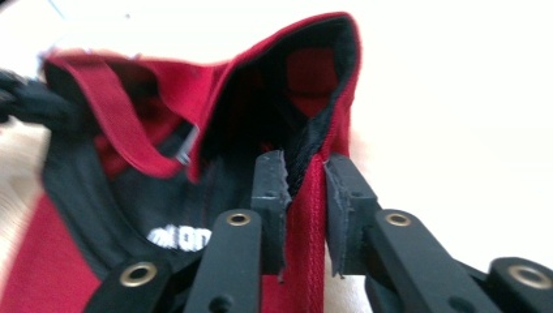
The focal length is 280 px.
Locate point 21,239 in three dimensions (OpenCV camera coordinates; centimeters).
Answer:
(-16.3, 5.3, 18.1)

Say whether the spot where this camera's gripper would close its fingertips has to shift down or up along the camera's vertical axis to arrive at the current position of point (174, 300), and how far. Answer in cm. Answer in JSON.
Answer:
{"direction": "down", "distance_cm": 2.3}

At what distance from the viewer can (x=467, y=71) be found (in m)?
0.184

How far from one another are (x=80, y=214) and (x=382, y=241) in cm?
18.8

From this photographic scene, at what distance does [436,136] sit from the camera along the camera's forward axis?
0.164 metres

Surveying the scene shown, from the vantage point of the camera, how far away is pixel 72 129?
0.192m

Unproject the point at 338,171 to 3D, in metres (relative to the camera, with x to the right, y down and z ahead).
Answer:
(0.019, 0.005, 0.086)

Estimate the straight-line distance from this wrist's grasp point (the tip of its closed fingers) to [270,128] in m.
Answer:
0.068

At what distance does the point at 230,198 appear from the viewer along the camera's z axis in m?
0.166

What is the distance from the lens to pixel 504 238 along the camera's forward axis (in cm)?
12.9

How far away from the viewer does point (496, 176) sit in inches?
5.69

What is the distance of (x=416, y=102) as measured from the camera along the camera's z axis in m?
0.179

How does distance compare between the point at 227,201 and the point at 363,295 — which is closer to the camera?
the point at 363,295

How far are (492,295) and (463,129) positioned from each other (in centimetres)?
13.3

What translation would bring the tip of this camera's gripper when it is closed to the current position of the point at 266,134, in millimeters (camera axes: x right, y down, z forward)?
(-15, -20, 64)

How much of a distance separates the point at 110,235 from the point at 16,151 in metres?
0.146

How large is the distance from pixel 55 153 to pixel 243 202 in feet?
0.463

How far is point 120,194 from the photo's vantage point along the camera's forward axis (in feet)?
0.611

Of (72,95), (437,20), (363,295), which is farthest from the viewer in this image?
(437,20)

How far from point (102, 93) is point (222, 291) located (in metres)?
0.169

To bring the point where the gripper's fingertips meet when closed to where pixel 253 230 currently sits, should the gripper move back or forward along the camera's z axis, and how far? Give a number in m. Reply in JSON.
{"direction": "back", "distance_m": 0.046}

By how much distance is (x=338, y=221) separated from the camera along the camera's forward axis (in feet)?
0.255

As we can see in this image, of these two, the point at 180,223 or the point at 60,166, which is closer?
the point at 180,223

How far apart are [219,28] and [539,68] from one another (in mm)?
247

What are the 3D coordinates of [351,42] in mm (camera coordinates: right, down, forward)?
(28, -43, 106)

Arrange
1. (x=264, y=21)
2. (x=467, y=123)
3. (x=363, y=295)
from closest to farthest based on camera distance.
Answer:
(x=363, y=295) < (x=467, y=123) < (x=264, y=21)

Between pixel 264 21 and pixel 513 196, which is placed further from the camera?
pixel 264 21
